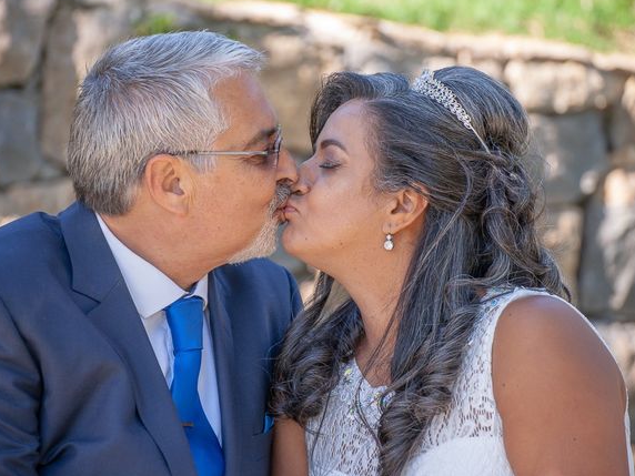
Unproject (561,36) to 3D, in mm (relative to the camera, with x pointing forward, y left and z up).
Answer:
(5736, -1219, 1011)

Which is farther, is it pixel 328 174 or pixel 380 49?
pixel 380 49

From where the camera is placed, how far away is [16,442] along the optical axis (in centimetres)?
269

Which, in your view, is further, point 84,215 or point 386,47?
point 386,47

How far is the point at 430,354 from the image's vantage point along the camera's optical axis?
2.95 metres

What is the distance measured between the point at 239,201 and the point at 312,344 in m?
0.51

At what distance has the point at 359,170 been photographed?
303 cm

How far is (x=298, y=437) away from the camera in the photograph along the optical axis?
3306mm

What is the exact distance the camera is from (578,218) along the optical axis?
550cm

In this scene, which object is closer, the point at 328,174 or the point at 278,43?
the point at 328,174

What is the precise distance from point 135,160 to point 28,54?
6.01 feet

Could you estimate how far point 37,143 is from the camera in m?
4.71

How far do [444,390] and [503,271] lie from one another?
36 cm

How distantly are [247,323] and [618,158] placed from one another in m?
2.88

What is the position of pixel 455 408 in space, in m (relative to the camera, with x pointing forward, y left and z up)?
(2.89, -0.35, -0.43)

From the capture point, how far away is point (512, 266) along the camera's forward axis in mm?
3033

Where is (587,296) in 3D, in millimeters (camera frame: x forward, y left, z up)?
(5513, -1298, -283)

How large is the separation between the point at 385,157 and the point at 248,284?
647 mm

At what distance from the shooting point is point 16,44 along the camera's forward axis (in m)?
4.57

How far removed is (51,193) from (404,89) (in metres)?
2.15

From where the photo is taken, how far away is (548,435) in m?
2.70
